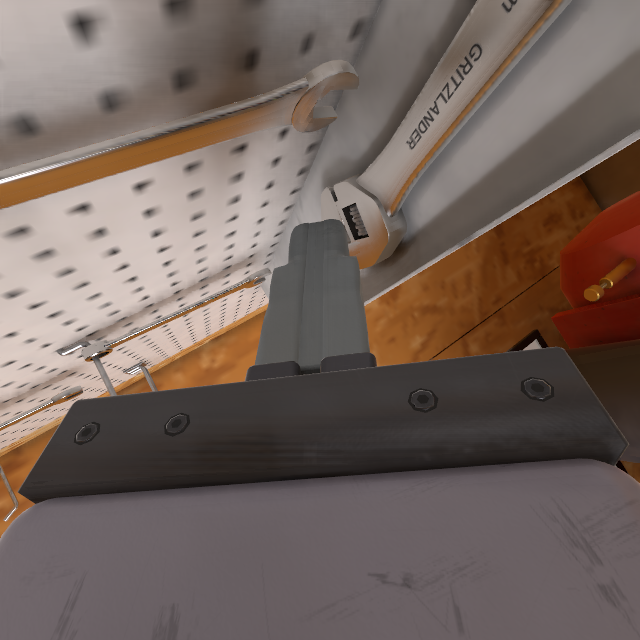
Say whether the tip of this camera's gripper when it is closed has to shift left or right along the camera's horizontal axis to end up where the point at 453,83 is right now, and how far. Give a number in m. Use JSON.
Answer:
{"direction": "right", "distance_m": 0.044}

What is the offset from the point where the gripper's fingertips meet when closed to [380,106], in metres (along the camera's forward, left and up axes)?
(0.020, -0.027, 0.071)

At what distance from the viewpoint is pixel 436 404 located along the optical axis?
6.0cm

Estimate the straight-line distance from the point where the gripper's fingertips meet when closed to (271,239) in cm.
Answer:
20.7

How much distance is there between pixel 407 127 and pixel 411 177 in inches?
0.80

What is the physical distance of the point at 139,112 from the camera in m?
0.129

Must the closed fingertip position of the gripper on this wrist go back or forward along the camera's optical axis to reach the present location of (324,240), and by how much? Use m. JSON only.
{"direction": "back", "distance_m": 0.023}

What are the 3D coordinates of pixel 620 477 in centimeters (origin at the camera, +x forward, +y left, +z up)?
(4.7, -3.8, -2.0)

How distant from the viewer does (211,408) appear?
68 millimetres

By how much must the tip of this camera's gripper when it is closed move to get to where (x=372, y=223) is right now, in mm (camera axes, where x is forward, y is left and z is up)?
(46, -27, 24)

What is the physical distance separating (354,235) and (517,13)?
12.7cm

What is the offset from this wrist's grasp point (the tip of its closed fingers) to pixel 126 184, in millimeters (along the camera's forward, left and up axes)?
(9, 84, 31)

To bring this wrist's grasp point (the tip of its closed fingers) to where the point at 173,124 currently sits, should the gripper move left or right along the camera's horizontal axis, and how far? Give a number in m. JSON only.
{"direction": "left", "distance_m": 0.047}

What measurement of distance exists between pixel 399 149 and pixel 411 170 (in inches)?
0.41

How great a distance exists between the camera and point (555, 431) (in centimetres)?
5.3

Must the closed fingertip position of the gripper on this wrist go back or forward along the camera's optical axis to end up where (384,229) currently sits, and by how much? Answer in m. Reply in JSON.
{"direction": "forward", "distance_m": 0.040}

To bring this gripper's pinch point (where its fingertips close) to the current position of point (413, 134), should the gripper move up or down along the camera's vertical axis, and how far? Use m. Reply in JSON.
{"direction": "up", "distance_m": 0.048}

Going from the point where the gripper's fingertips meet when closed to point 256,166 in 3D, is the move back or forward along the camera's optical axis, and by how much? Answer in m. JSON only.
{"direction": "forward", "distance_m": 0.057}

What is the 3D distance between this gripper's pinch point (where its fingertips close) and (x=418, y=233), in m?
0.067

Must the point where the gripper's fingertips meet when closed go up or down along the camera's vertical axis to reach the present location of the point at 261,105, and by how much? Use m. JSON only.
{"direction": "up", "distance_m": 0.045}
